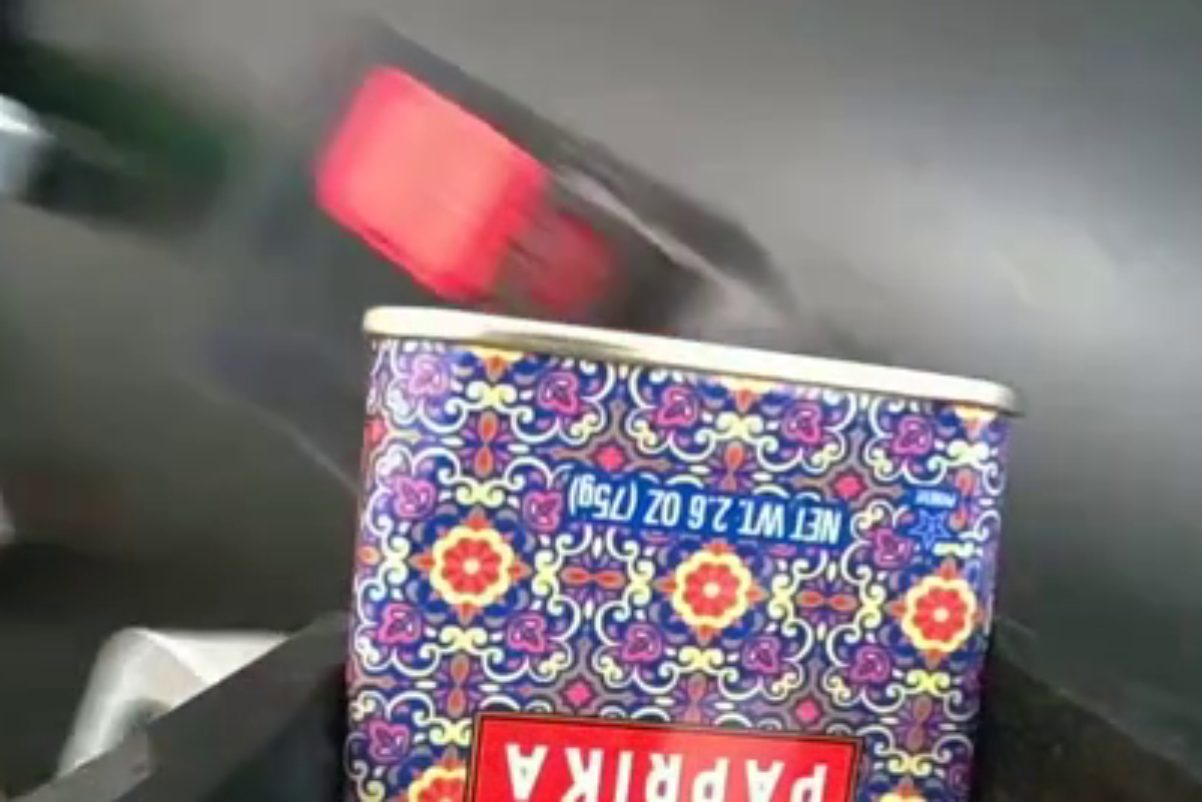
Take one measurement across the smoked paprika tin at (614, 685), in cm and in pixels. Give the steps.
Physical size ≈ 6.0 cm
Endpoints: (345, 663), (977, 716)
Size in the image = √((977 − 345)² + (716 − 663)²) = 634 px
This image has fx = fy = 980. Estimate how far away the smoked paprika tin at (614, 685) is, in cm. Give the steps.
Distance = focal length × physical size ÷ size in the image = 980 × 6.0 ÷ 634 = 9.3 cm
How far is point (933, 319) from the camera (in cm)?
30.2
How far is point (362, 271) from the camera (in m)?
0.387
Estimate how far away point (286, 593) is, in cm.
43.5
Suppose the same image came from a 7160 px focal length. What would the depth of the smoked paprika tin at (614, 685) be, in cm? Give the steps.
Distance = focal length × physical size ÷ size in the image = 7160 × 6.0 ÷ 634 = 67.8 cm
